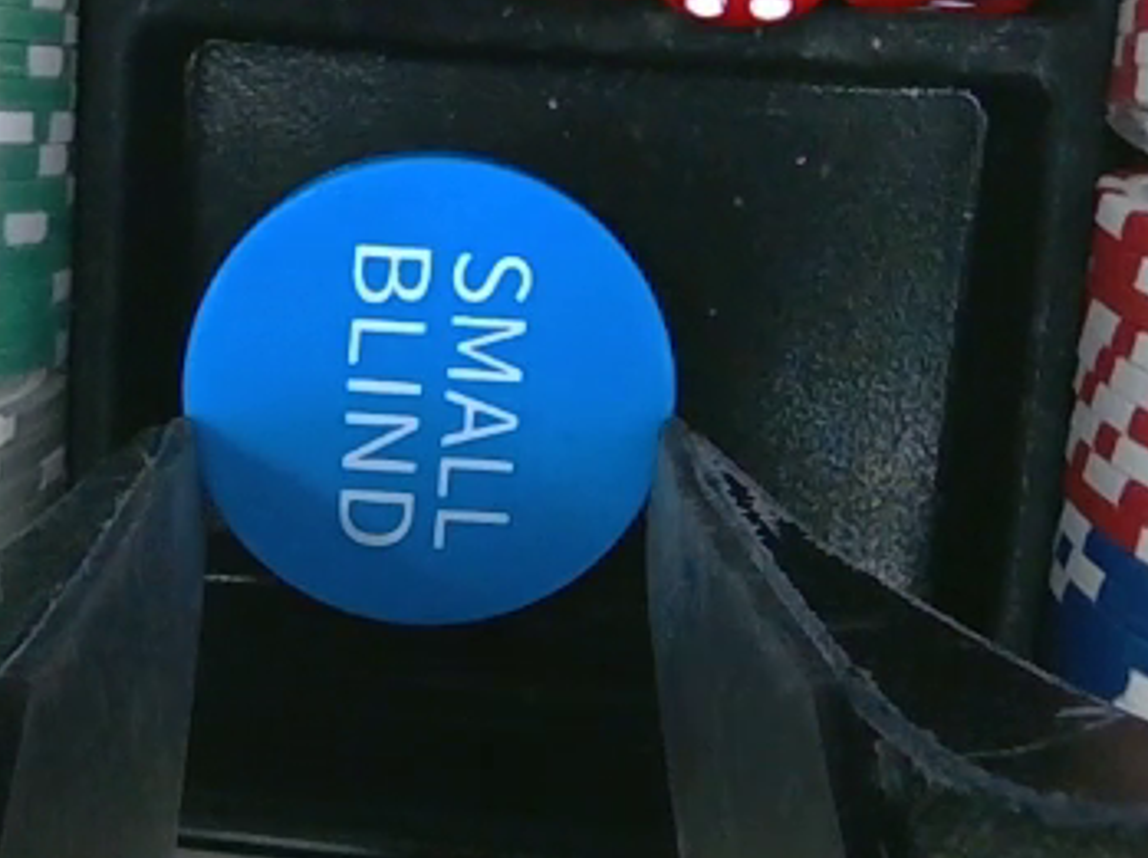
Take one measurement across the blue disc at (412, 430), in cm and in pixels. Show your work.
Actual span ≈ 4.8 cm
Edges: (351, 613), (499, 170)
Span in pixels = √((499 - 351)² + (613 - 170)²) = 467 px
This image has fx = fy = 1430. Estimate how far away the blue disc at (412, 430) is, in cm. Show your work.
Distance = focal length × actual span / span in pixels = 1430 × 4.8 / 467 = 14.7 cm
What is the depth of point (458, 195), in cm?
13.9
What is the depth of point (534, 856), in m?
0.14
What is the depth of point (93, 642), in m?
0.09
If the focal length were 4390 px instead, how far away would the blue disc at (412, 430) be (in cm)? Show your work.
Distance = focal length × actual span / span in pixels = 4390 × 4.8 / 467 = 45.1 cm
